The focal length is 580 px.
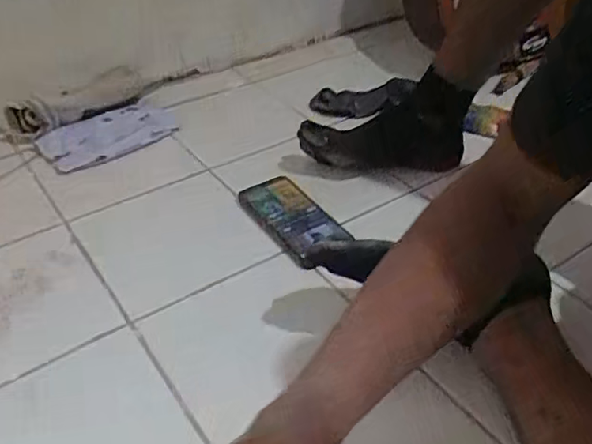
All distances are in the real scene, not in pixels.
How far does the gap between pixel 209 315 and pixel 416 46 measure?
90.8 cm

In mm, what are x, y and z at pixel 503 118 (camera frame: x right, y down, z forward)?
(339, -170, 945)

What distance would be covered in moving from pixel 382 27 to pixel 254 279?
0.807 m

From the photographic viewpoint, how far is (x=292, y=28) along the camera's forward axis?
3.867 feet

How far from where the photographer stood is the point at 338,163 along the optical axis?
2.594 feet

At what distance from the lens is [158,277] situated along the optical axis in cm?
78.7

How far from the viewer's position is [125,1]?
84.5cm

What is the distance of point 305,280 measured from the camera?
641 millimetres

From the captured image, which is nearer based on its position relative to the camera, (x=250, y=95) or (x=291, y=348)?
(x=291, y=348)

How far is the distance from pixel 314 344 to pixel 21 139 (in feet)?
1.856

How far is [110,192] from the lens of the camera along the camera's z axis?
0.762 m

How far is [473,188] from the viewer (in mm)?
383

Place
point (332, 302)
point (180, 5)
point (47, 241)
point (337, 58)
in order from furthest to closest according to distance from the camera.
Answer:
point (337, 58) → point (180, 5) → point (47, 241) → point (332, 302)

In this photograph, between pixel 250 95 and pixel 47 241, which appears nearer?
pixel 47 241

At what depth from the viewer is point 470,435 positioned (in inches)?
21.62

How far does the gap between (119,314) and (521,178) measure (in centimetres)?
41.0

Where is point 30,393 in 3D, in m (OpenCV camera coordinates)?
(-0.241, 0.156, 0.524)

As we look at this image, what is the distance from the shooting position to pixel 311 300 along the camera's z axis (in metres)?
0.615

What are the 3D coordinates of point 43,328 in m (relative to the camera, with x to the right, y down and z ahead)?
(-0.251, 0.105, 0.571)

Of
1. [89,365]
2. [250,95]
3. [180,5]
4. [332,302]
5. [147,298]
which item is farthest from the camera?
[250,95]

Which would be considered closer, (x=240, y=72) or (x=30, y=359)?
(x=30, y=359)

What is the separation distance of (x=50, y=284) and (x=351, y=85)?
819 mm

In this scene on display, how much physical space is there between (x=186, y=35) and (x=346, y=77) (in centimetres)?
34.6
